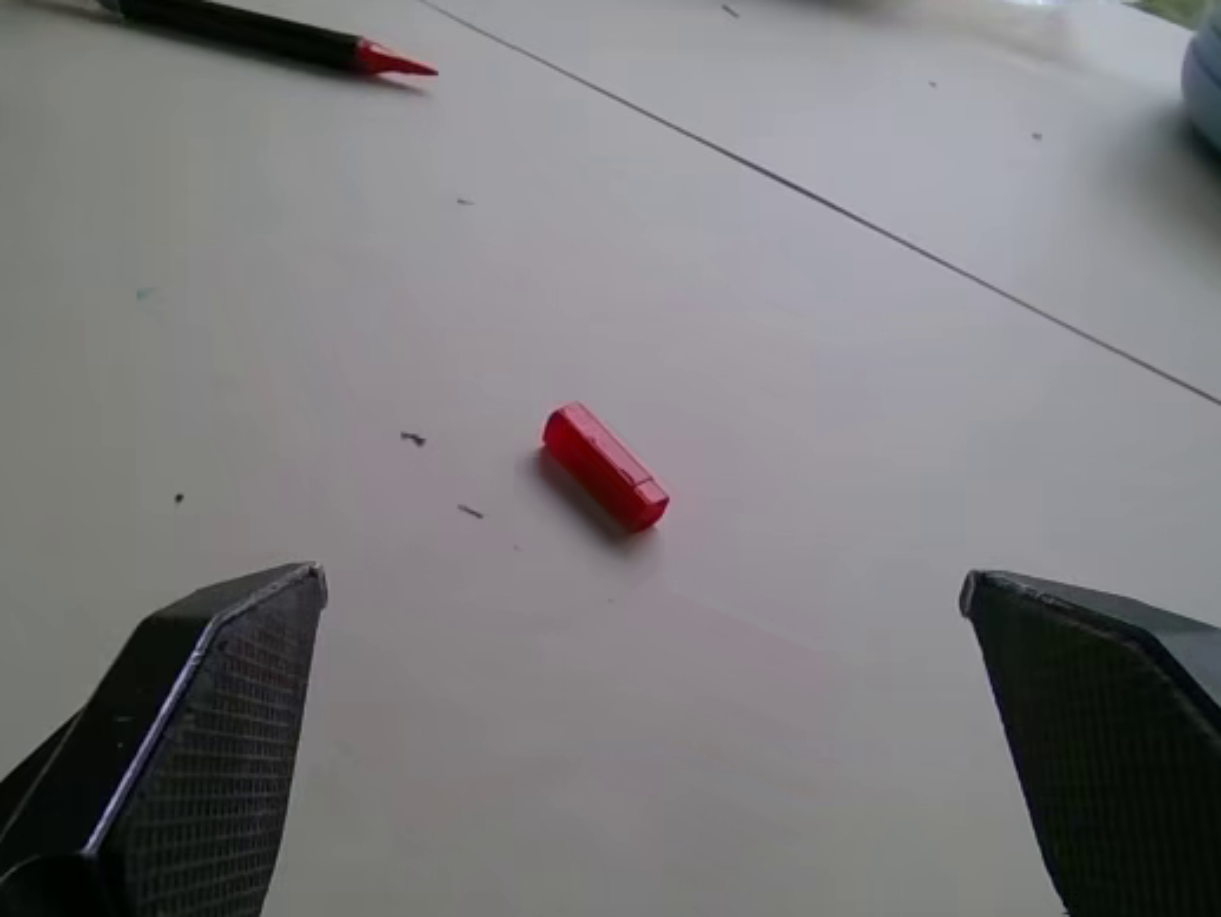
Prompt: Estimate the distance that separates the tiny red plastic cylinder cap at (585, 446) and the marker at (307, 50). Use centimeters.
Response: Somewhere around 19.8 cm.

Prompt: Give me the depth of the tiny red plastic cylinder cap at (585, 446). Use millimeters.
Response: Looks like 204 mm.

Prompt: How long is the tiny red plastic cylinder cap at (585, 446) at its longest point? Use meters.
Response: Roughly 0.033 m.

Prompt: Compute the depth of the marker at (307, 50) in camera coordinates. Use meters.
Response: Approximately 0.309 m.

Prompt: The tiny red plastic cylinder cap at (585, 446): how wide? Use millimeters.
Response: Looks like 13 mm.

